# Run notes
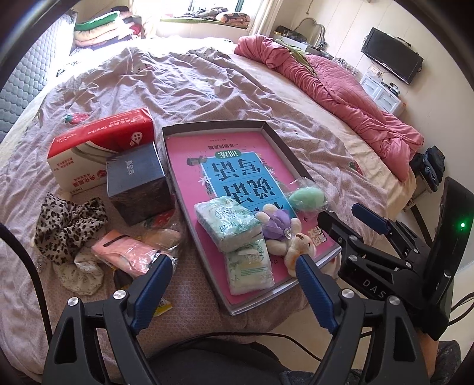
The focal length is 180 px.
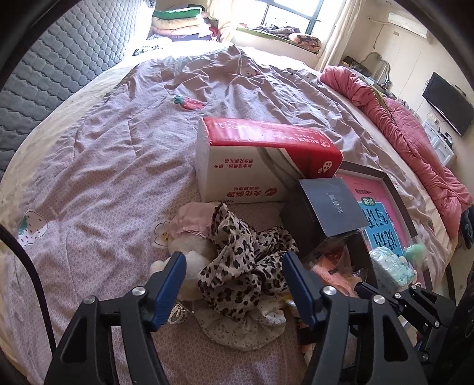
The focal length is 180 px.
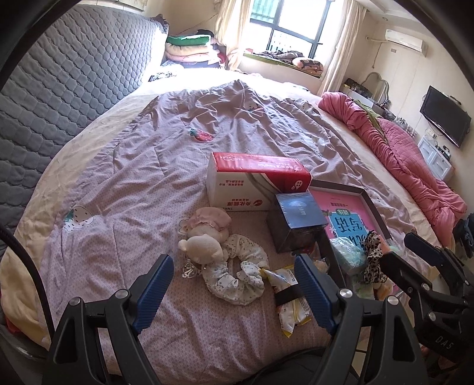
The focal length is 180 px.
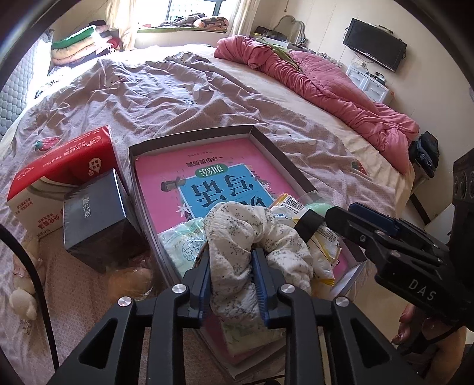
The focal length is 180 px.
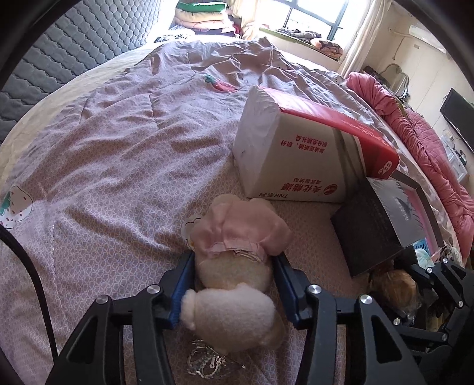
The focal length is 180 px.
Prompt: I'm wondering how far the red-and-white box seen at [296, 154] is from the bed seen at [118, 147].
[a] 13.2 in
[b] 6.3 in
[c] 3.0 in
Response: b

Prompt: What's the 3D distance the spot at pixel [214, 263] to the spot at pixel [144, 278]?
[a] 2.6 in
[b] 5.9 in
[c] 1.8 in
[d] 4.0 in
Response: c

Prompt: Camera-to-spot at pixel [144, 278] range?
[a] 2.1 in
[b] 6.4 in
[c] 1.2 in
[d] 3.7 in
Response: d

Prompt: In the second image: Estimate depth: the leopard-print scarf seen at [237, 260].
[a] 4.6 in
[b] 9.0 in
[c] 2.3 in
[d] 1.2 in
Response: a

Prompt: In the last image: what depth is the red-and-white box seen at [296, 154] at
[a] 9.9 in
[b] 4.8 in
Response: b

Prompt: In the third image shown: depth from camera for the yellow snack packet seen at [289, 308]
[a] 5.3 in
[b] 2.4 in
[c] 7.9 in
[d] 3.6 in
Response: c

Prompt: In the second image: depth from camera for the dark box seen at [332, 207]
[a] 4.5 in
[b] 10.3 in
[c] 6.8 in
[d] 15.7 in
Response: c

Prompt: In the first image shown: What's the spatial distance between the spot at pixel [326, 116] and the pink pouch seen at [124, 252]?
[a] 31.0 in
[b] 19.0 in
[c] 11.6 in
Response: a

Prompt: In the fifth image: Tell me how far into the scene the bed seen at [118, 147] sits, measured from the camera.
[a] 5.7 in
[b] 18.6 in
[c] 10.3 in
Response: a

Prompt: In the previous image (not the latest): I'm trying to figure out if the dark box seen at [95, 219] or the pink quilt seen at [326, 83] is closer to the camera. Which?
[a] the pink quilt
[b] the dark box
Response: b

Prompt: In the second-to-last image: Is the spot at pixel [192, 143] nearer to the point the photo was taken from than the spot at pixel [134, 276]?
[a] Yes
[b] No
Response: b

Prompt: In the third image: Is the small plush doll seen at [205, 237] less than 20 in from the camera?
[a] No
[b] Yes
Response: b

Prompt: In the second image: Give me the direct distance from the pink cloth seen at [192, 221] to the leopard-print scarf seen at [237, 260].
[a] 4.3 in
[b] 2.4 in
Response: b

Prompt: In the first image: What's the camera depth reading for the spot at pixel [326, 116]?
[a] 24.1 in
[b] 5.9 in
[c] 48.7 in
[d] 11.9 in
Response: a

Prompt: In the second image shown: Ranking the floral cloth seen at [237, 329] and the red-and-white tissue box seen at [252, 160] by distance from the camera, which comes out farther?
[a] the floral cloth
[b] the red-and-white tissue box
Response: b

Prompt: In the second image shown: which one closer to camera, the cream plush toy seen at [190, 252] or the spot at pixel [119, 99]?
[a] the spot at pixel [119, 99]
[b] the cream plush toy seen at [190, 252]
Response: b

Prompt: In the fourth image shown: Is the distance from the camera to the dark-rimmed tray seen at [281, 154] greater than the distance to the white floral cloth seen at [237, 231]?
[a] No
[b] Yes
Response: b

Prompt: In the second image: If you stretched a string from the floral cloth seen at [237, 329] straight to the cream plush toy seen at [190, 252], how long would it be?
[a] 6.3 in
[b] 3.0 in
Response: b

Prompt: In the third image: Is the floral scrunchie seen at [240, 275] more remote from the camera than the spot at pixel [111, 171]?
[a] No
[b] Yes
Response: a

